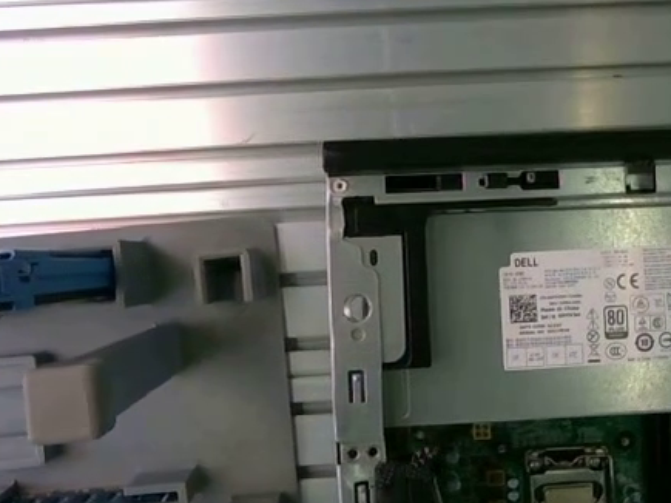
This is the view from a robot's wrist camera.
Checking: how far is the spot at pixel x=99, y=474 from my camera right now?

Around 37.4 cm.

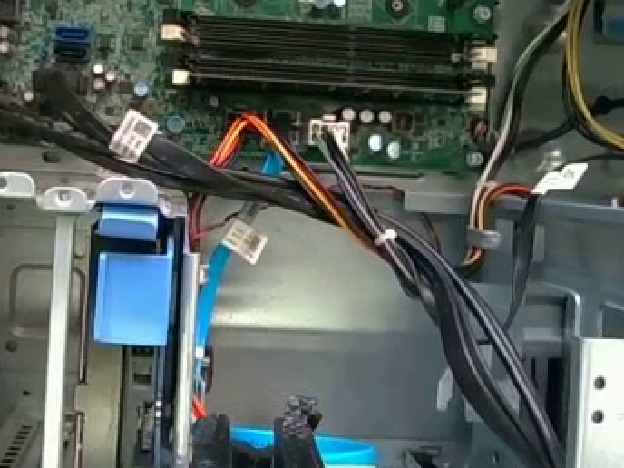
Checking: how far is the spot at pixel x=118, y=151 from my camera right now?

Around 27.5 cm.

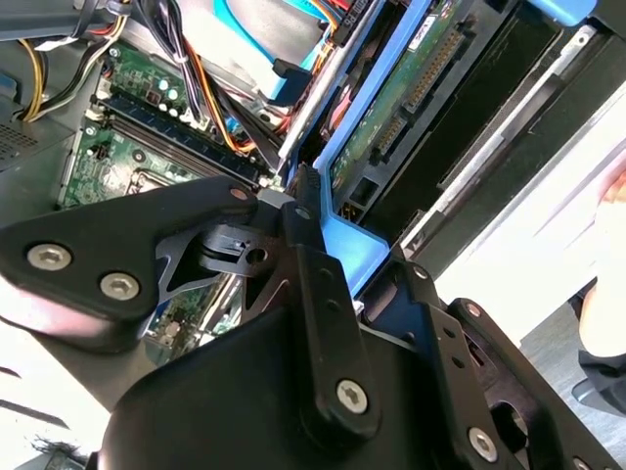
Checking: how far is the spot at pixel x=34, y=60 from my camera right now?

Around 27.6 cm.

